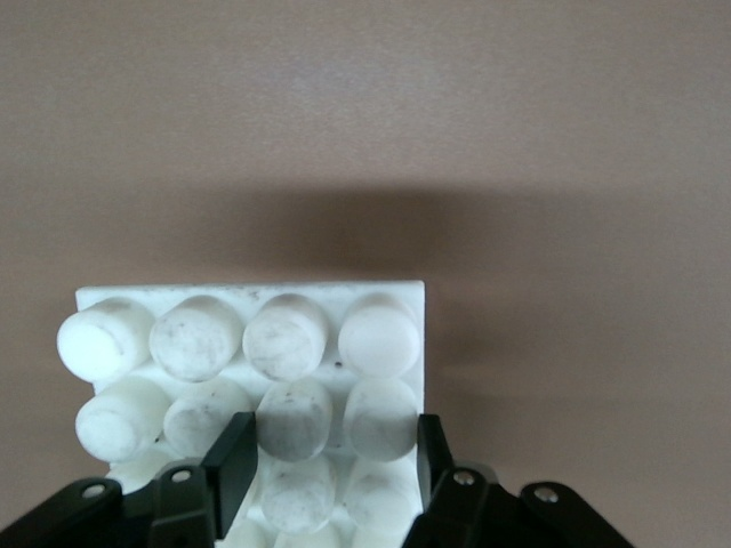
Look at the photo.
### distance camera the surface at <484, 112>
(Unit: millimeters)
approx. 147 mm

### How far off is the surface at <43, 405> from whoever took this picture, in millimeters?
approx. 178 mm

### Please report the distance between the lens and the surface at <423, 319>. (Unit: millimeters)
approx. 155 mm

